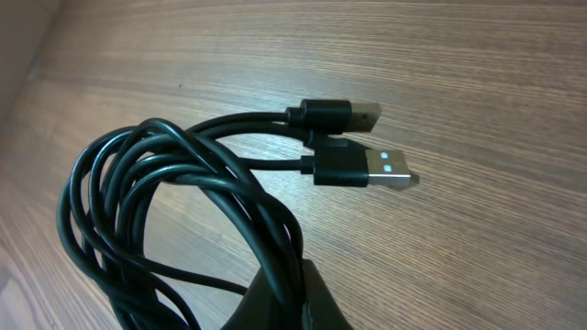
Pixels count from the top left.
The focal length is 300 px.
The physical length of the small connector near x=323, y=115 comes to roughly 0.03 m.
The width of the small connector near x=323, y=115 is 0.01 m.
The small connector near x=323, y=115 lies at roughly 0.10 m from the camera.
